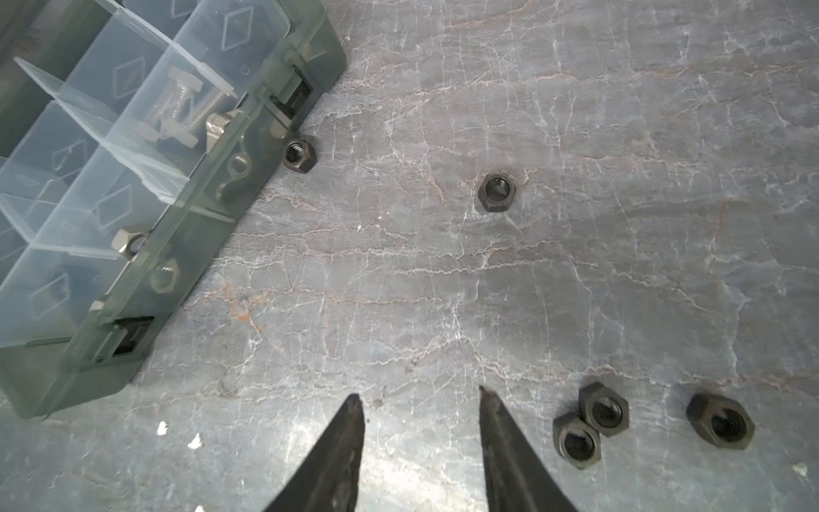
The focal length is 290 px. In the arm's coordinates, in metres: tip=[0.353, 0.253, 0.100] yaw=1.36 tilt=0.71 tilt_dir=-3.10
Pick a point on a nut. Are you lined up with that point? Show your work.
Nut: at (723, 425)
Going straight down, the gripper lands at: (447, 364)
Offset right in the image ≈ 0.138 m
Offset up in the image ≈ -0.025 m
Image right, in the arm's axes = (cos(yaw), sin(yaw)) = (cos(1.36), sin(1.36)) = (0.209, 0.978)
Image up, in the arm's axes = (-sin(yaw), cos(yaw)) = (-0.978, 0.209)
Move = offset right * image right + offset up * image up = 0.138 * (0.209, 0.978) + (-0.025) * (-0.978, 0.209) = (0.053, 0.130) m
Goal = tip + move = (0.353, 0.253) + (0.053, 0.130) = (0.406, 0.383) m
Length of the move = sqrt(0.053^2 + 0.130^2) = 0.140 m
Lined up (within 0.02 m)? 0.140 >= 0.02, so no
